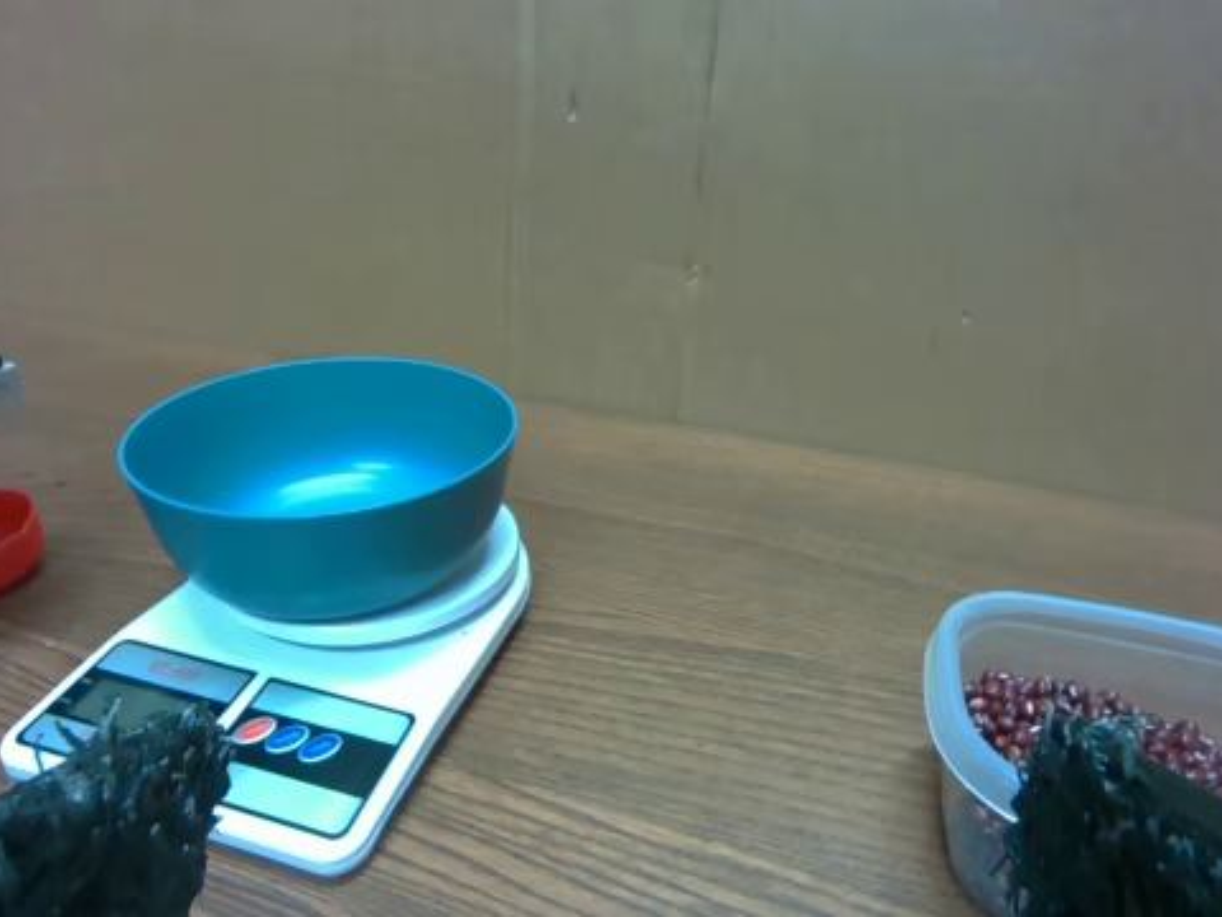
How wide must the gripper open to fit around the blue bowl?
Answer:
0.138 m
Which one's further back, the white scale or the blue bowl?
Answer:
the blue bowl
